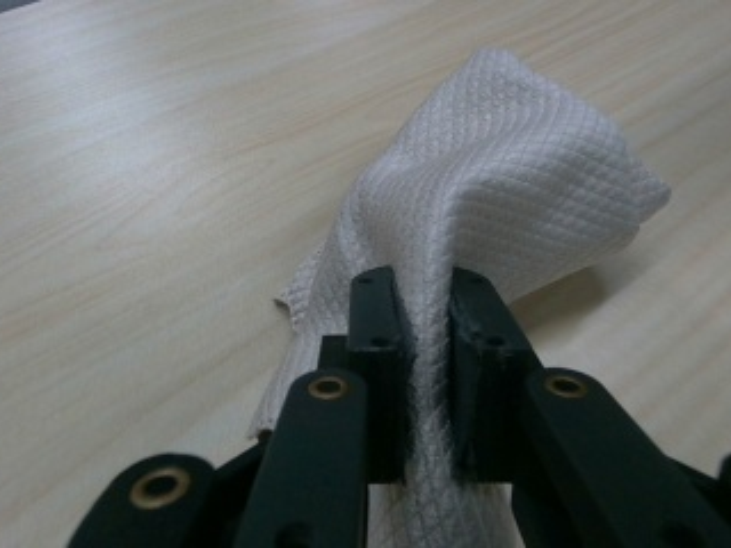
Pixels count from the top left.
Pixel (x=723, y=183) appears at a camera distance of 6.5 inches.
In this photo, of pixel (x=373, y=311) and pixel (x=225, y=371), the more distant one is pixel (x=225, y=371).
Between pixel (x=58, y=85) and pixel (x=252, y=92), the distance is 3.3 inches.
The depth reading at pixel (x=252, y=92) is 8.0 inches.
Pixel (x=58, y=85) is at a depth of 8.3 inches.
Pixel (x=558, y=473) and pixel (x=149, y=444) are 4.1 inches apart.
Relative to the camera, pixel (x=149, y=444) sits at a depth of 4.9 inches.
